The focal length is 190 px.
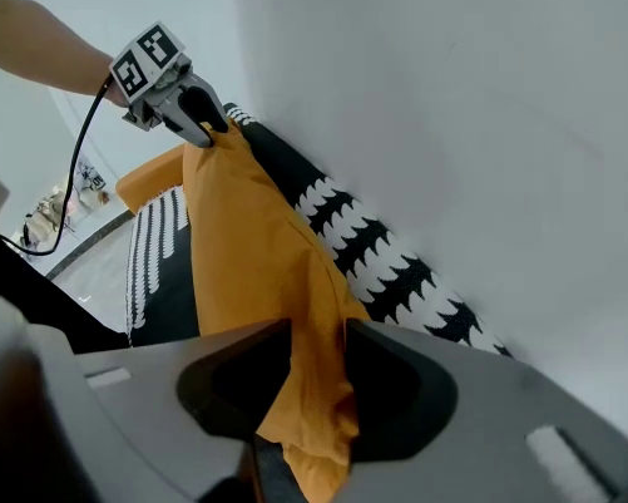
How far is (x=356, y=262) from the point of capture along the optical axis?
0.22 metres

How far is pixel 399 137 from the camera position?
0.15 m

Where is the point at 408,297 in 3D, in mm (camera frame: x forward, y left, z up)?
(185, -98, -50)

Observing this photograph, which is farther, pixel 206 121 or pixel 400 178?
pixel 206 121

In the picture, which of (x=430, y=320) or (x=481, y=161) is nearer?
(x=481, y=161)

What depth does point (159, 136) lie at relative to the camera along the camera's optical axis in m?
0.97

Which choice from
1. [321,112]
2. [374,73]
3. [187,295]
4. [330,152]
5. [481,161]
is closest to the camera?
[481,161]

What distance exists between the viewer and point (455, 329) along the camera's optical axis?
15.6cm

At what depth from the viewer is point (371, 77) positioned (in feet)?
0.42

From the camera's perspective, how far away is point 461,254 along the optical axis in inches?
5.88

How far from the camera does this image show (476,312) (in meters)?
0.16

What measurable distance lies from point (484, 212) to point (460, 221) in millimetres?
24

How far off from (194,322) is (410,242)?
1.824 ft

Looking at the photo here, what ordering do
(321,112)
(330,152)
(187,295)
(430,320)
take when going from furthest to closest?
(187,295), (330,152), (321,112), (430,320)

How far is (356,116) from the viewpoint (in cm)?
17.3

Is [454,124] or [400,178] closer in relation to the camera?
[454,124]

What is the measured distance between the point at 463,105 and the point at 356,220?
166 millimetres

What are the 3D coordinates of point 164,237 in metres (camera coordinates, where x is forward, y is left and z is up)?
(0.637, 0.583, 0.040)

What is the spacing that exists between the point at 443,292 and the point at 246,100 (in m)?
0.68

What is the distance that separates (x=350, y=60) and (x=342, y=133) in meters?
0.09

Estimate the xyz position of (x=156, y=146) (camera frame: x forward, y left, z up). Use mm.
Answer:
(1004, 1140, 711)

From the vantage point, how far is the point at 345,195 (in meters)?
0.26

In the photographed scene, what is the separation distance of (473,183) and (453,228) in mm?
47
